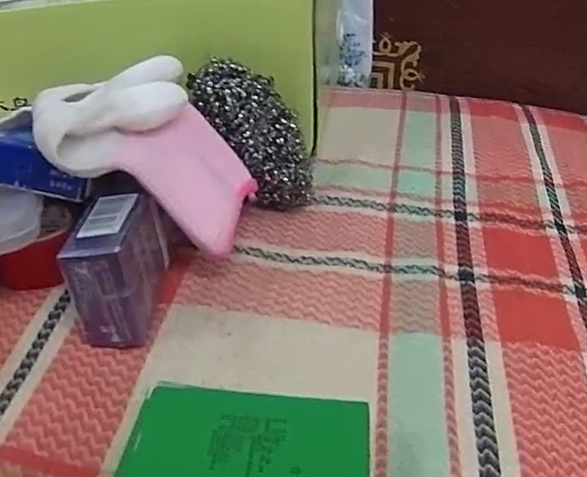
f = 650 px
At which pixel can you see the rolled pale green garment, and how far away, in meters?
I can't see the rolled pale green garment here.
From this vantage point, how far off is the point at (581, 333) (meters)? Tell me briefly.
0.232 metres.
